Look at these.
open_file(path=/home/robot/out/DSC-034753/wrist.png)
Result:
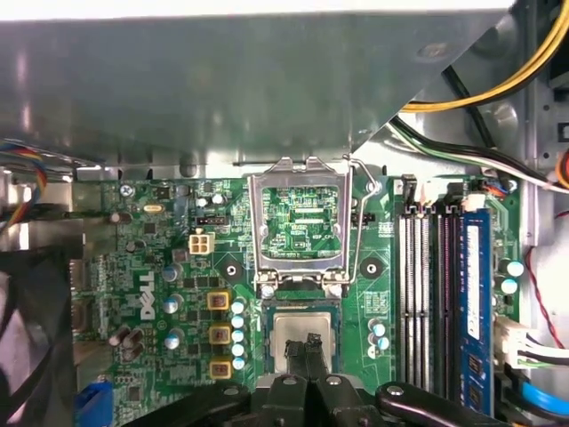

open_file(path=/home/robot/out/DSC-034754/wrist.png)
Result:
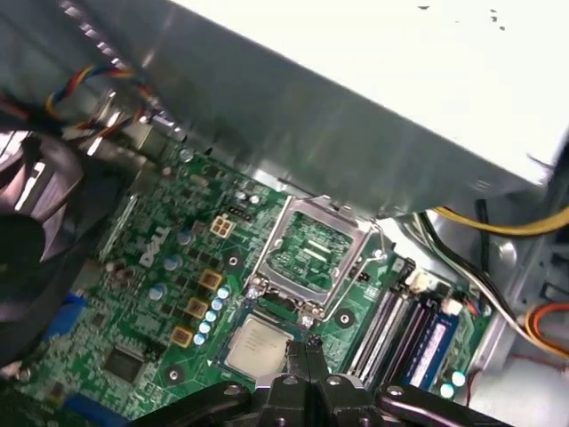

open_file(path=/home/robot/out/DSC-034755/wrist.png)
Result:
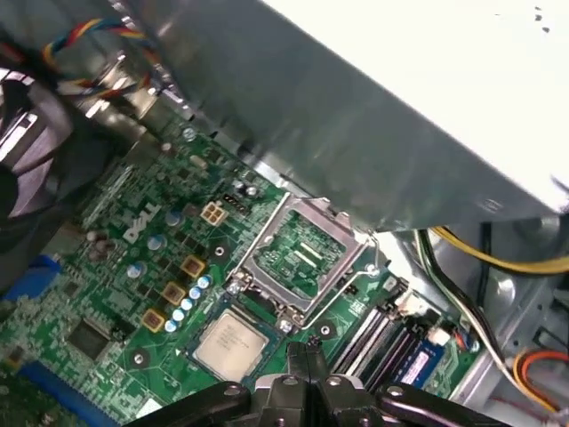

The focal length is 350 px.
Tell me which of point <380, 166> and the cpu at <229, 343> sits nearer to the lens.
point <380, 166>

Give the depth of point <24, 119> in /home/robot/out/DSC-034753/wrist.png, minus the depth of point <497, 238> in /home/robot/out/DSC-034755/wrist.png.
-0.118 metres

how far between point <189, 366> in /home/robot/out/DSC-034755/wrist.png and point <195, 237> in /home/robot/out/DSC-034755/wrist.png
approximately 0.072 metres

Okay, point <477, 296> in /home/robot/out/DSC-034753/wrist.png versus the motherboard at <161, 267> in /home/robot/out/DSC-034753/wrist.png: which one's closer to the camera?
point <477, 296> in /home/robot/out/DSC-034753/wrist.png

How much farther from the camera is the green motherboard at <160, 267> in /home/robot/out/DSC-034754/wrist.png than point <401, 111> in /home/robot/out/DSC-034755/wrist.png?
0.142 metres

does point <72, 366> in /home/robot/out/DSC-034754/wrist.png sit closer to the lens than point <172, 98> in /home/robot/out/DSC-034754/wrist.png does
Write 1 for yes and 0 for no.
0

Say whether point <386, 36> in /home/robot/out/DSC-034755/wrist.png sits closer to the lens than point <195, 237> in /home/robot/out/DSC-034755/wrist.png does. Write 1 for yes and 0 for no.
1

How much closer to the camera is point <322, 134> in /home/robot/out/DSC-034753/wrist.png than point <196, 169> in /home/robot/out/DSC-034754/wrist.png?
0.092 metres

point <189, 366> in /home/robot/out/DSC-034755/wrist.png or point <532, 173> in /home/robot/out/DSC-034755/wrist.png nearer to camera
point <532, 173> in /home/robot/out/DSC-034755/wrist.png

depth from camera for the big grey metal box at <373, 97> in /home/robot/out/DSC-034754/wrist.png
approximately 0.075 metres

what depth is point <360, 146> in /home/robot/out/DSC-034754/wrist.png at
approximately 0.104 metres

